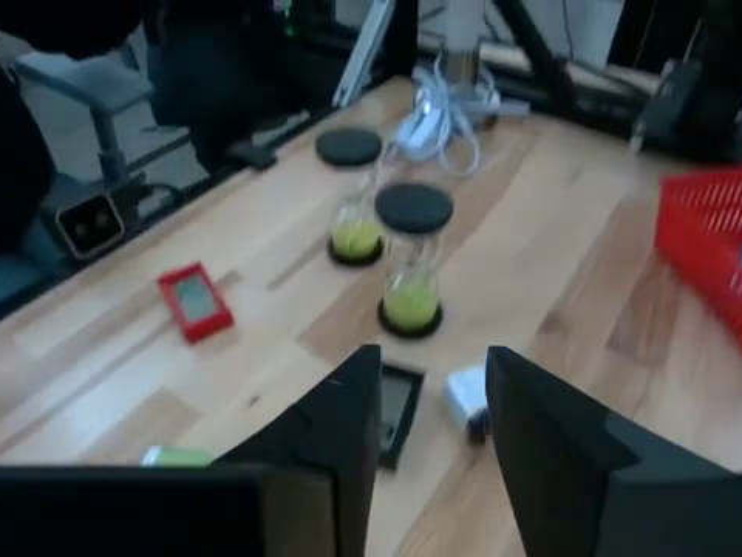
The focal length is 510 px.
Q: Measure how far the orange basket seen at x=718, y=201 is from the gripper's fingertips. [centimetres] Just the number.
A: 39.8
